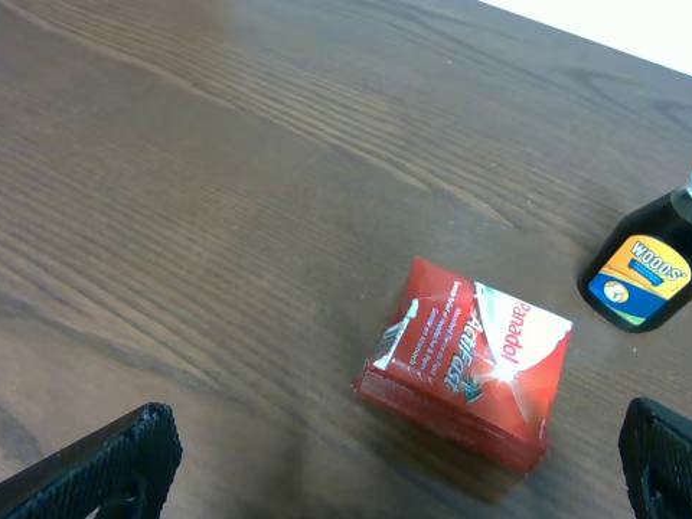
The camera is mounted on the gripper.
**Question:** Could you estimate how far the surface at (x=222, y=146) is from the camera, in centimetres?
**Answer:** Roughly 32.7 centimetres.

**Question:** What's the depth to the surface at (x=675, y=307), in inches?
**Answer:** 9.2 inches from the camera.

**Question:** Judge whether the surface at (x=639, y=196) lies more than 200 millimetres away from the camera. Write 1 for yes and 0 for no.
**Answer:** 1

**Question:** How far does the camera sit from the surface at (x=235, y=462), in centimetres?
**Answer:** About 20.2 centimetres from the camera.

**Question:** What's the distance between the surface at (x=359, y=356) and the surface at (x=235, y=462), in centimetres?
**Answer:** I'd say 7.3 centimetres.

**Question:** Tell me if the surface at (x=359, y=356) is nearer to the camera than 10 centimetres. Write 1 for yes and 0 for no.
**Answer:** 0

